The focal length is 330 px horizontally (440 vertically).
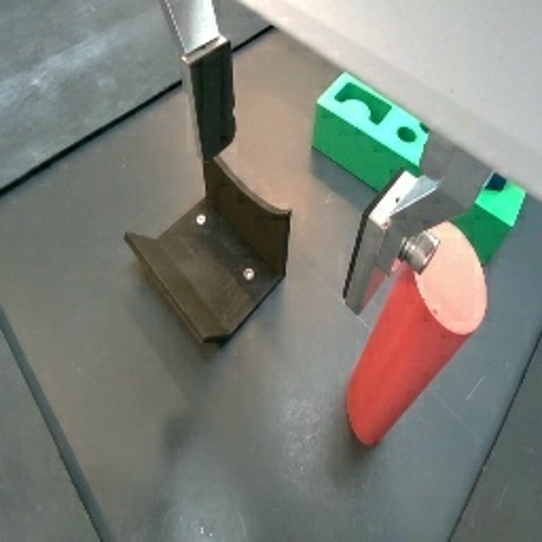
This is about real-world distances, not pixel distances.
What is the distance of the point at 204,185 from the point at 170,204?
4.4 cm

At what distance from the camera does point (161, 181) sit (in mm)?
401

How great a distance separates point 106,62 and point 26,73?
4.63 inches

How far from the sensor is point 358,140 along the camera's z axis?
383 mm

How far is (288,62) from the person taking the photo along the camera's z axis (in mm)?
523

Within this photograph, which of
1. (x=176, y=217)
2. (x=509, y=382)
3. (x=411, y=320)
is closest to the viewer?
(x=411, y=320)

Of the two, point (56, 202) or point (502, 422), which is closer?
point (502, 422)

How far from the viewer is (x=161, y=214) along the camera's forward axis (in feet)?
1.236

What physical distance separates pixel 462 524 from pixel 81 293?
36.3 centimetres

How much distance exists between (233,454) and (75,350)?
0.164 meters

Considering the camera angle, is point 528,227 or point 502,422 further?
point 528,227

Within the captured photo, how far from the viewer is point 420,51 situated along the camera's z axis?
67mm

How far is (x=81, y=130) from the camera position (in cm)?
43.8

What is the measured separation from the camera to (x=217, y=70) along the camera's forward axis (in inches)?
5.27

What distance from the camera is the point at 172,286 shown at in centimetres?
30.0

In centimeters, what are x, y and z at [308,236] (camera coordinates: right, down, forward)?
(4.8, -2.9, 36.9)

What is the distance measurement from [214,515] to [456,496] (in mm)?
188

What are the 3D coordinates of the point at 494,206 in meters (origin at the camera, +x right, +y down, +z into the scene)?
(0.228, -0.048, 0.326)

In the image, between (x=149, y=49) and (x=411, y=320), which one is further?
(x=149, y=49)

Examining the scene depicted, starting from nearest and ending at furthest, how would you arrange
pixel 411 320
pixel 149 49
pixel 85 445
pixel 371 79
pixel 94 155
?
pixel 371 79
pixel 411 320
pixel 85 445
pixel 94 155
pixel 149 49

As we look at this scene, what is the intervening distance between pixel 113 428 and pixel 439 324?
0.253 meters

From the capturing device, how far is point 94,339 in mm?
308

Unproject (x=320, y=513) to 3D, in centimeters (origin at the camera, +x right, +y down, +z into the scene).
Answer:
(4.3, 13.9, 25.0)
